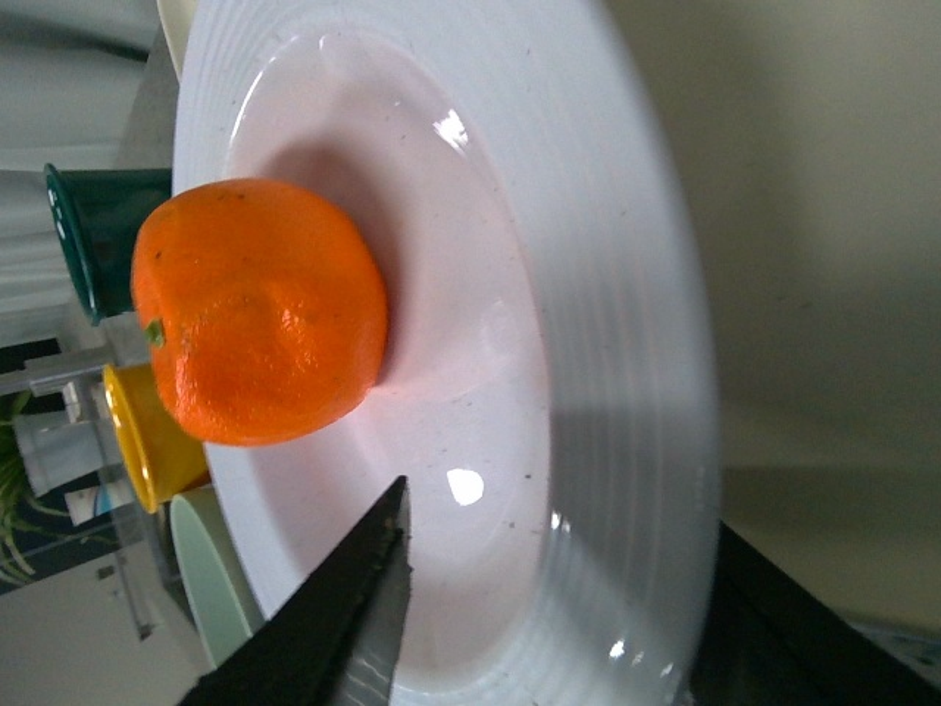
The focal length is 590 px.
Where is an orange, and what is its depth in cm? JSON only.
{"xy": [259, 290], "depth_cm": 12.9}
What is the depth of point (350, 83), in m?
0.14
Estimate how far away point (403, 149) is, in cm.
13.5
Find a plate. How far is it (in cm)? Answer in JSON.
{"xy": [485, 138], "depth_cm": 8.6}
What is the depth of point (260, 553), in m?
0.20
